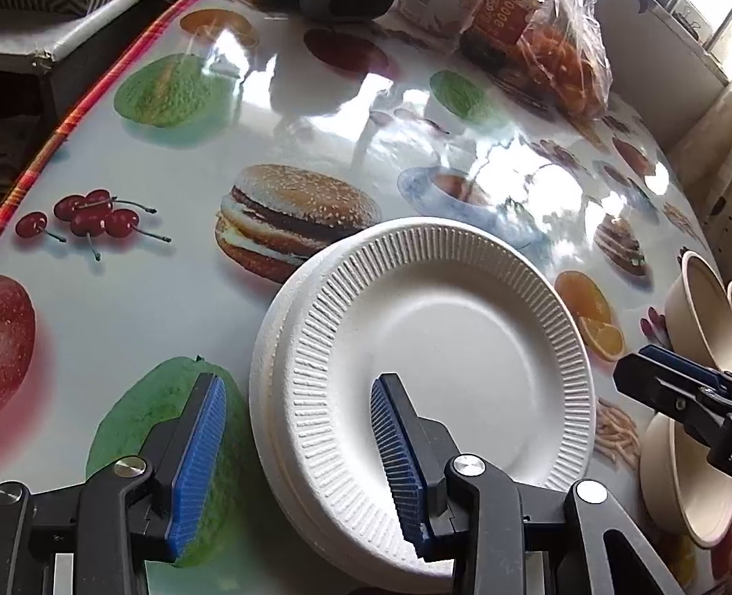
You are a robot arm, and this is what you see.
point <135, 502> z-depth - 7cm
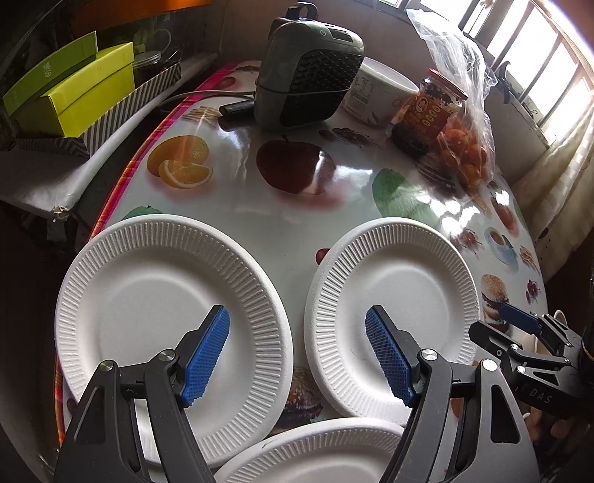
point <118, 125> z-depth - 20cm
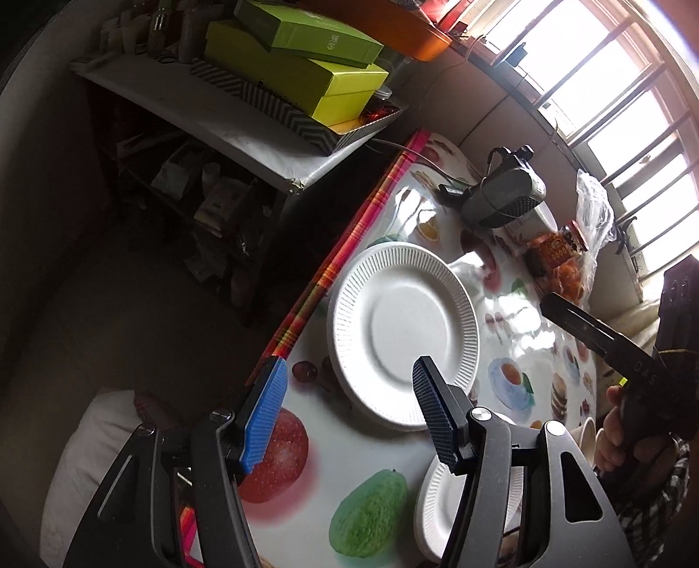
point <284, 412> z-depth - 18cm
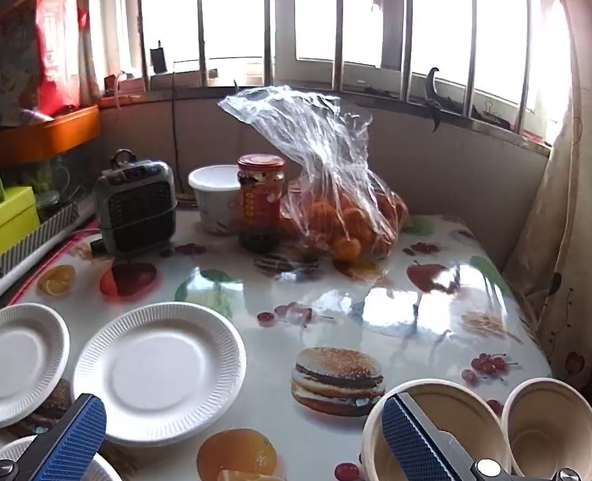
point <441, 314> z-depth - 41cm
